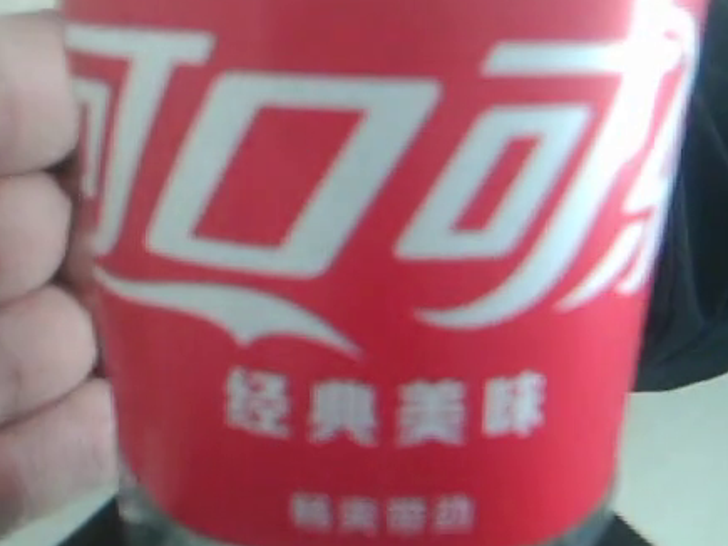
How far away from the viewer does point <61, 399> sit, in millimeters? 134 millimeters
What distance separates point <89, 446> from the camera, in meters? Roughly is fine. 0.14 meters
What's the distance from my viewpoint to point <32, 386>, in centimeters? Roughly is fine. 13 centimeters
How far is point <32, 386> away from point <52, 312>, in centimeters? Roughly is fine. 1 centimeter
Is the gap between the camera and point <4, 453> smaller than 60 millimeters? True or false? false
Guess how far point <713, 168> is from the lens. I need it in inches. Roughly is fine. 10 inches
